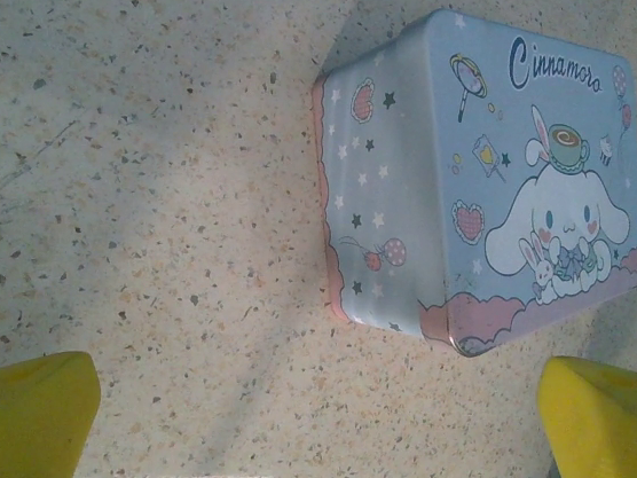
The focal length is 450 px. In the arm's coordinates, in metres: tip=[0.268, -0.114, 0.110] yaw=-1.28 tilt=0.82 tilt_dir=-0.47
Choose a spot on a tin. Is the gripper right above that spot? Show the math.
Tin: pixel (482, 180)
Spot straight below the gripper: (166, 318)
Gap right in the image ≈ 0.094 m
Gap up in the image ≈ 0.053 m
Image right, in the arm's axes = (cos(yaw), sin(yaw)) = (cos(-1.28), sin(-1.28)) = (0.287, -0.958)
Image up, in the arm's axes = (-sin(yaw), cos(yaw)) = (0.958, 0.287)
Move = gap right × image right + gap up × image up = 0.094 × (0.287, -0.958) + 0.053 × (0.958, 0.287) = (0.078, -0.075) m
Target = tip + move = (0.268, -0.114) + (0.078, -0.075) = (0.346, -0.189) m
Distance to move = √(0.078² + (-0.075)²) = 0.108 m
Lined up (within 0.02 m)? 0.108 ≥ 0.02, so no
